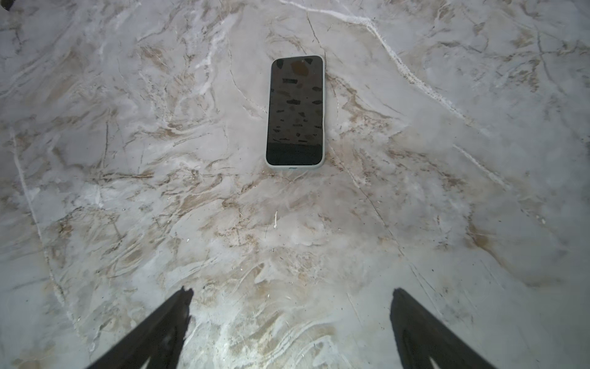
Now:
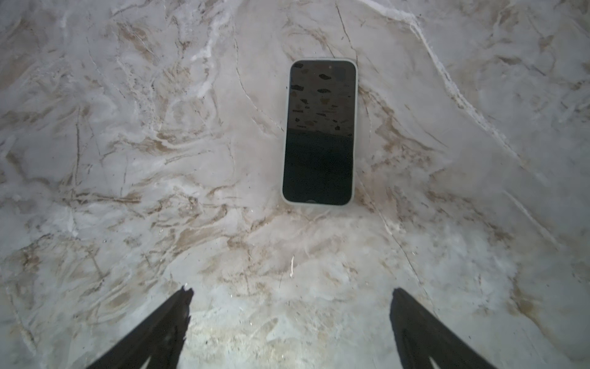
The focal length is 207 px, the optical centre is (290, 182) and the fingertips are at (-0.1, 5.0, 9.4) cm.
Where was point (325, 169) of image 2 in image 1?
[300, 137]
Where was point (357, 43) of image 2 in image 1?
[325, 43]
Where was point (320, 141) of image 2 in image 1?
[295, 117]
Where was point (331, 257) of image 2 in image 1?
[308, 209]
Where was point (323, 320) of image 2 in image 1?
[302, 262]
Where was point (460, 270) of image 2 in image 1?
[420, 213]
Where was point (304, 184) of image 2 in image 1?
[283, 150]
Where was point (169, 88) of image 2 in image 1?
[178, 89]
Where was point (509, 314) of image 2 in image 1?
[467, 247]
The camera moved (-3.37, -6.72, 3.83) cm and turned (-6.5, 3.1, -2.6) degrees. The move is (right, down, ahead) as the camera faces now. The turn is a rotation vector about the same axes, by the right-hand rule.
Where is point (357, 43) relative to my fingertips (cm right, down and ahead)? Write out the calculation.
Same point in image 1: (325, 43)
Lens distortion: small
Without the rotation = (325, 43) rotated by (6.5, -3.1, 2.6) degrees = (323, 9)
Disparity in x = 323 - 357 = -34 px
Pixels from centre = 323 - 290 = 33 px
Depth = (focal length × move right - pixels from centre × move ahead) / disparity = (207 × (-3.37) - 33 × 3.83) / (-34) = (-697.59 - 126.39) / (-34) = -823.98 / (-34) = 24.2 cm
Right of the camera ≈ 7.8 cm
Down from the camera ≈ -15.2 cm
From the fingertips = (right, down, depth) - fingertips = (7.8, -15.2, 24.2) - (-0.1, 5.0, 9.4) = (7.9, -20.2, 14.8) cm
Between the fingers? no
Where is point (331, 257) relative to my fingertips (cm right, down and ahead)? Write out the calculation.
Same point in image 1: (308, 209)
Lens distortion: small
Without the rotation = (308, 209) rotated by (6.5, -3.1, 2.6) degrees = (296, 186)
Disparity in y = 186 - 257 = -71 px
Pixels from centre = 186 - 182 = 4 px
Depth = (focal length × move down - pixels from centre × move ahead) / disparity = (207 × (-6.72) - 4 × 3.83) / (-71) = (-1391.04 - 15.32) / (-71) = -1406.36 / (-71) = 19.8 cm
Right of the camera ≈ 3.9 cm
Down from the camera ≈ 6.8 cm
From the fingertips = (right, down, depth) - fingertips = (3.9, 6.8, 19.8) - (-0.1, 5.0, 9.4) = (4.0, 1.8, 10.4) cm
Between the fingers? no
